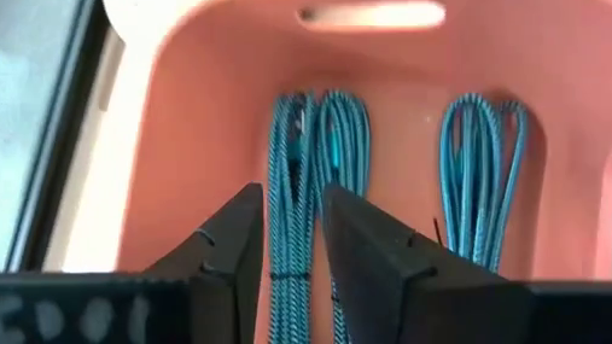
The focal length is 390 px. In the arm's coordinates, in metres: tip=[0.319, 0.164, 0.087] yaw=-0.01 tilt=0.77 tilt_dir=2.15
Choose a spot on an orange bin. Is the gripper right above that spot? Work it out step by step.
Orange bin: at (169, 127)
Going straight down, the gripper lands at: (361, 213)
Offset right in the image ≈ -0.057 m
Offset up in the image ≈ 0.031 m
Image right, in the arm's axes = (cos(yaw), sin(yaw)) = (cos(-0.01), sin(-0.01)) = (1.000, -0.010)
Image up, in the arm's axes = (-sin(yaw), cos(yaw)) = (0.010, 1.000)
Move = offset right × image right + offset up × image up = -0.057 × (1.000, -0.010) + 0.031 × (0.010, 1.000) = (-0.057, 0.032) m
Goal = tip + move = (0.319, 0.164) + (-0.057, 0.032) = (0.262, 0.196) m
Distance to move = √((-0.057)² + 0.032²) = 0.065 m
Lined up (within 0.02 m)? 0.065 ≥ 0.02, so no
